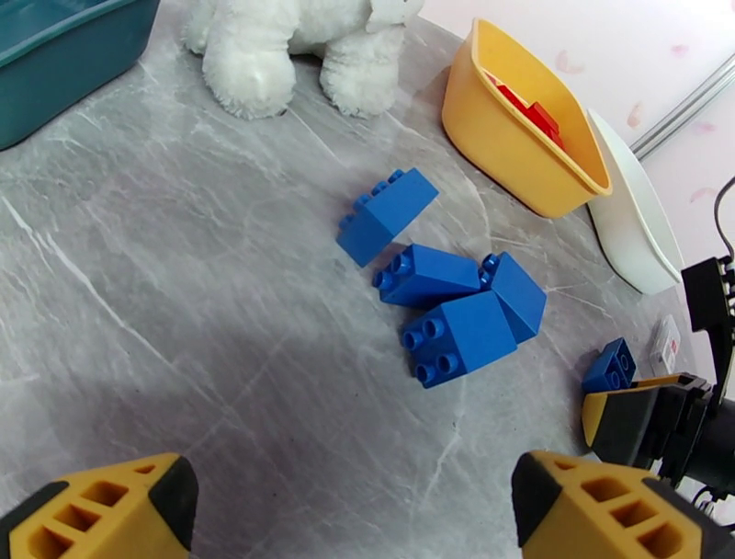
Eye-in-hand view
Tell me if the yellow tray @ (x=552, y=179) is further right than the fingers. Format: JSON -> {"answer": true}
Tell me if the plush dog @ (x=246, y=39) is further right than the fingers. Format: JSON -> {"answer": false}
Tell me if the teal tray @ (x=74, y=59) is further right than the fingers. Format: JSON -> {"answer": false}
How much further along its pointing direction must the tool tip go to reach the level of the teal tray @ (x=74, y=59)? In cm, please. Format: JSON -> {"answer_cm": 9.4}
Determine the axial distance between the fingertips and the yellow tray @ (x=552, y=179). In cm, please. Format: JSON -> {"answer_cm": 20.3}
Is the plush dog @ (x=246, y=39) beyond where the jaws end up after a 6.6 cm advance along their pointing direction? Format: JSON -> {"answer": true}
